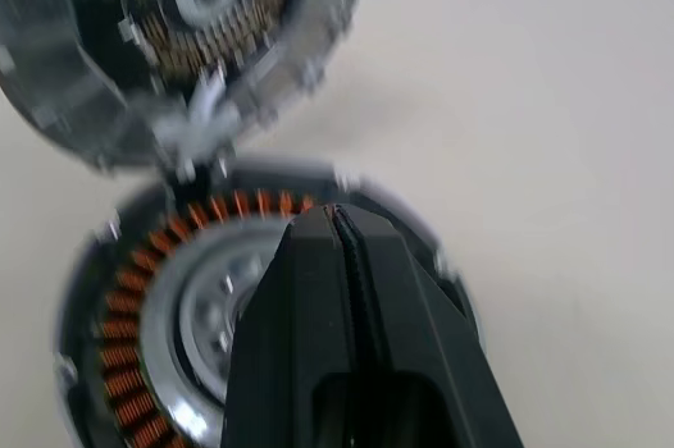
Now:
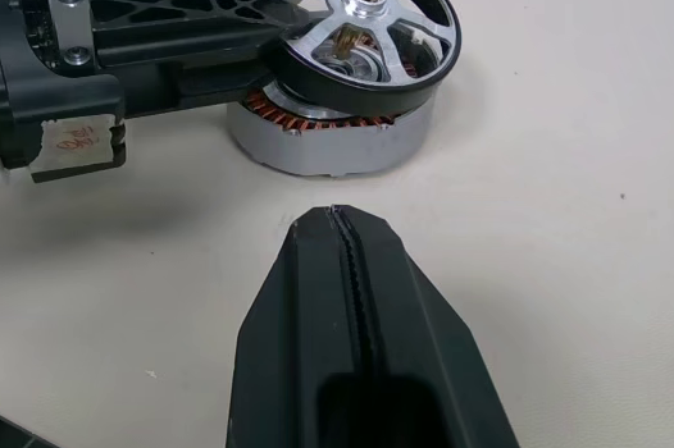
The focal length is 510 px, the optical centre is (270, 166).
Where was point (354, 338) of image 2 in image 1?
on the gripper
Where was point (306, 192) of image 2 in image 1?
out of view
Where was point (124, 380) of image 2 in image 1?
out of view
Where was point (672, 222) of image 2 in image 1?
out of view
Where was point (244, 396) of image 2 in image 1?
on the gripper
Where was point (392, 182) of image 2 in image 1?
out of view
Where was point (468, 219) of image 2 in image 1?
out of view
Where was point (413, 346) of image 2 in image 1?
on the gripper
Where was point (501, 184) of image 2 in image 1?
out of view
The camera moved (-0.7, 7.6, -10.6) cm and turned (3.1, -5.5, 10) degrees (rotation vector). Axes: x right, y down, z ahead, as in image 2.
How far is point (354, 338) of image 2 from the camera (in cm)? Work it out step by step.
Same point in image 1: it moves with the camera, so can't triangulate
Depth ~ 6.2 cm
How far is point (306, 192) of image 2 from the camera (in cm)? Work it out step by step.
Same point in image 1: out of view, so can't triangulate
Depth ~ 20.2 cm
